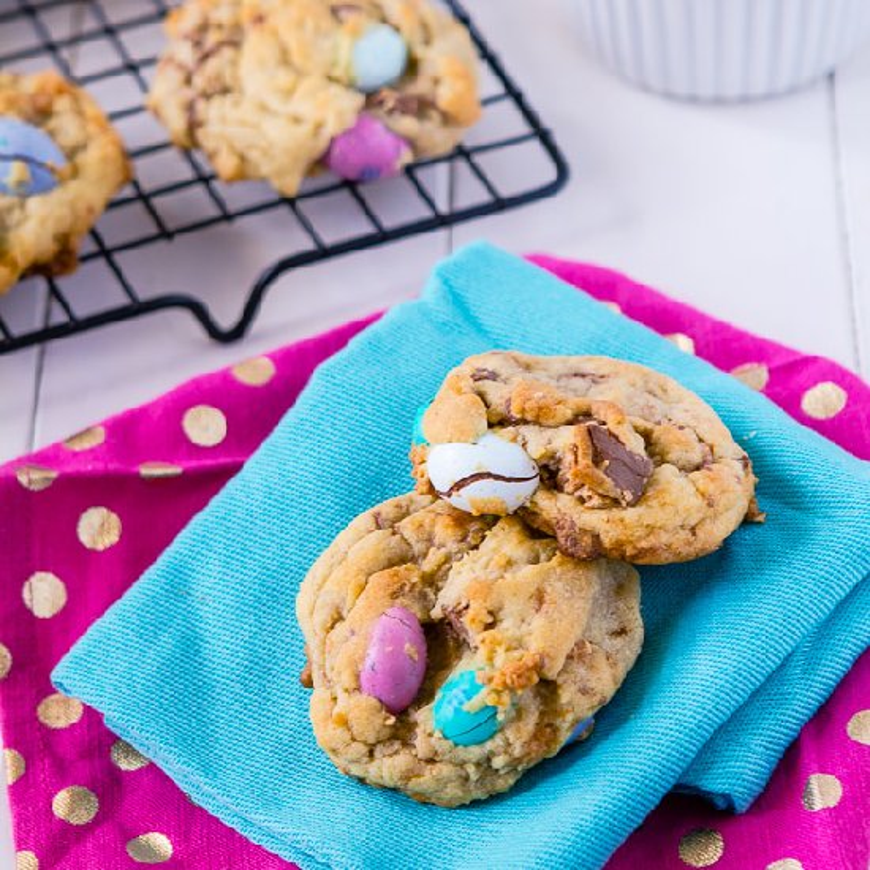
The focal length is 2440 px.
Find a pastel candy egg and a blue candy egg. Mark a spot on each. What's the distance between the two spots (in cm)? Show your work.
Pastel candy egg: pixel (483, 475), depth ≈ 53.5 cm
Blue candy egg: pixel (461, 715), depth ≈ 52.1 cm
Gap in the image plane ≈ 5.1 cm
Depth gap = 53.5 - 52.1 = 1.4 cm
Distance = √(gap in the image plane² + depth gap²) = √(5.1² + 1.4²) = 5.3 cm
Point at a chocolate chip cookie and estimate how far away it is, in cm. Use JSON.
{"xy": [459, 649], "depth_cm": 53.6}
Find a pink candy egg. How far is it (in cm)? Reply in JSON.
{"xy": [394, 660], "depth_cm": 52.8}
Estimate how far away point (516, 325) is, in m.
0.61
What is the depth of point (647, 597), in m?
0.56
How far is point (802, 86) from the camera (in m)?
0.74
